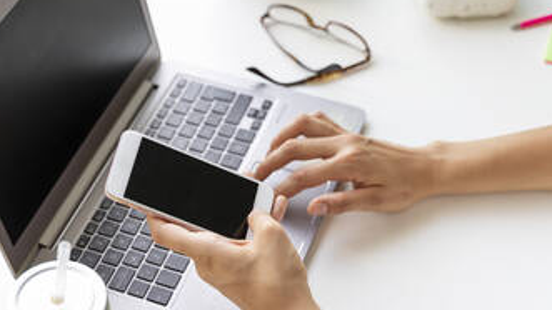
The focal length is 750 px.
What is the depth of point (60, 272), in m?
0.668
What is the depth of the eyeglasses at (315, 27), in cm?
115.5
